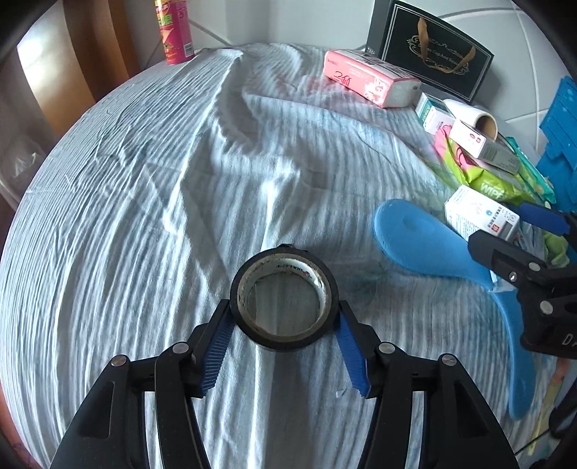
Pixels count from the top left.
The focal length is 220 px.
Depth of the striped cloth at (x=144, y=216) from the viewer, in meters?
0.146 m
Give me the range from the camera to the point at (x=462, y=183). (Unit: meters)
0.139 m
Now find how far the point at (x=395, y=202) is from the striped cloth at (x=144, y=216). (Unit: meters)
0.188 m
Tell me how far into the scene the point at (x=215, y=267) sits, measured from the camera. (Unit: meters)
0.130 m
